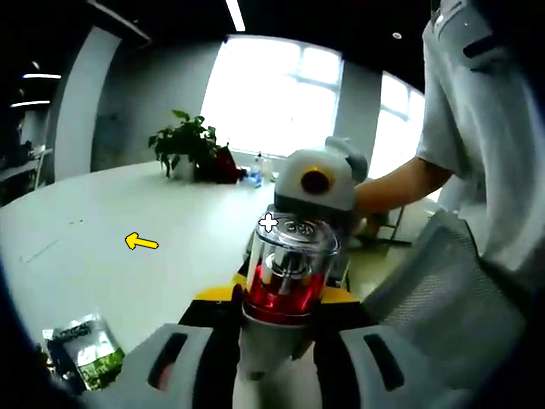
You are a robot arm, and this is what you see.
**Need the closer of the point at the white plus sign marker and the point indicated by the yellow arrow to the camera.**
The point at the white plus sign marker, I think.

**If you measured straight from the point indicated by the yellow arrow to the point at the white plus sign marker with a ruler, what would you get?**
13.8 in

